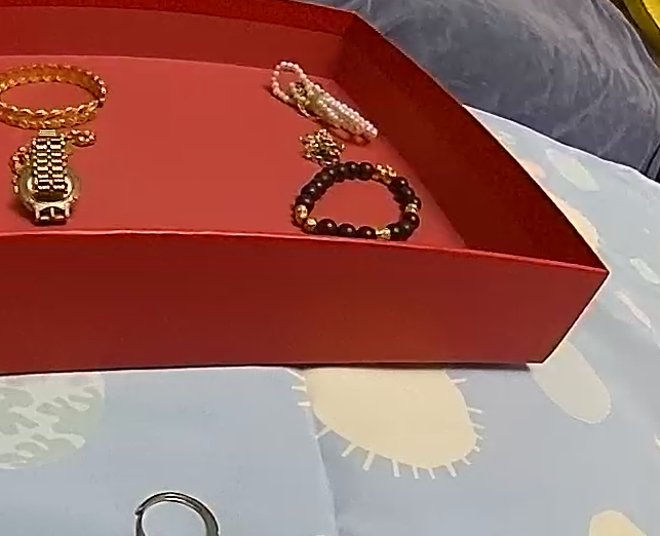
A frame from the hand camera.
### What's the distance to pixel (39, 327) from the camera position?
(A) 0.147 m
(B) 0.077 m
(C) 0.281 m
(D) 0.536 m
A

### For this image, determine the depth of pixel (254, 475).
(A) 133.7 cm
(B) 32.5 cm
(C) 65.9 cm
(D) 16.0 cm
D

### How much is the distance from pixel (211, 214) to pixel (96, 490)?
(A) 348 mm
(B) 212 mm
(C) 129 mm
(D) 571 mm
C

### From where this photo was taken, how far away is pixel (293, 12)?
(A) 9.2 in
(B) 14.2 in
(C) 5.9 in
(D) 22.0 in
B

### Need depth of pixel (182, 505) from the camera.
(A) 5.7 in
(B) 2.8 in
A

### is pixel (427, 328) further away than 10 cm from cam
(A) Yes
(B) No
A

